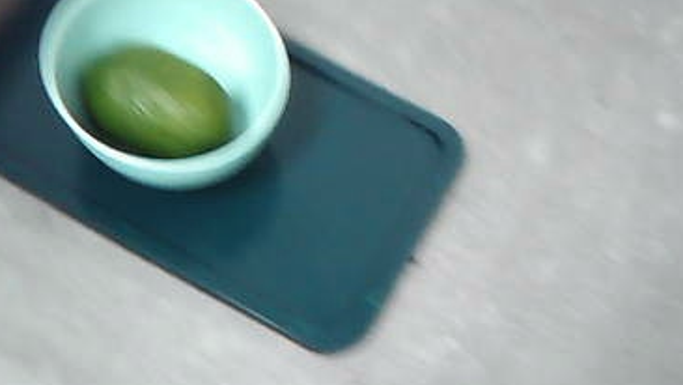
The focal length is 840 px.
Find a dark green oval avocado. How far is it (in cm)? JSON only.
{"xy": [155, 103], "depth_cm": 42.5}
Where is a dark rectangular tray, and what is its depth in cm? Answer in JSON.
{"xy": [325, 234], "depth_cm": 46.7}
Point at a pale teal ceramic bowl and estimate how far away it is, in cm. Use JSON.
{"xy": [250, 68], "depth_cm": 45.7}
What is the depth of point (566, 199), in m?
0.50
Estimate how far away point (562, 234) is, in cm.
48.9
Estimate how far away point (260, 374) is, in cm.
43.7
